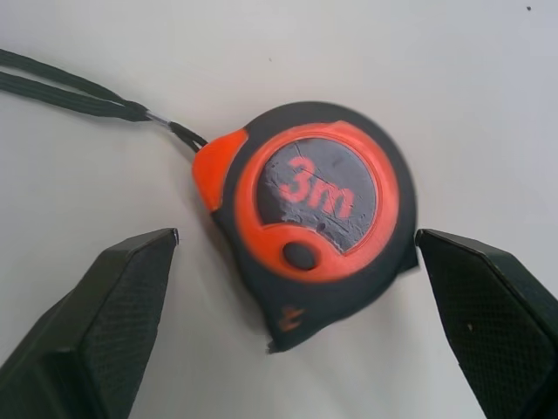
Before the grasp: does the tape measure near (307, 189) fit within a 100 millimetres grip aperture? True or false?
true
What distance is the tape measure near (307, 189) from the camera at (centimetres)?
roughly 8.9 centimetres
